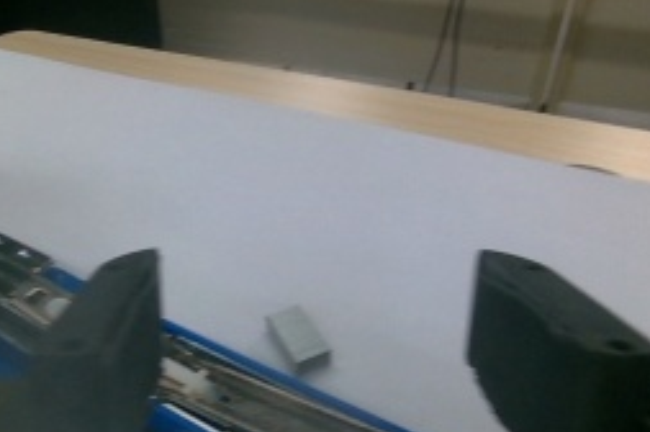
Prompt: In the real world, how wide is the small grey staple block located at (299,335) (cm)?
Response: 1.4 centimeters

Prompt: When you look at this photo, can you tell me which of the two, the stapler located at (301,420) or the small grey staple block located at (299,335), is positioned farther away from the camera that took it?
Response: the small grey staple block

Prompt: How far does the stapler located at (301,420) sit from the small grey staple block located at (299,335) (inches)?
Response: 2.4 inches

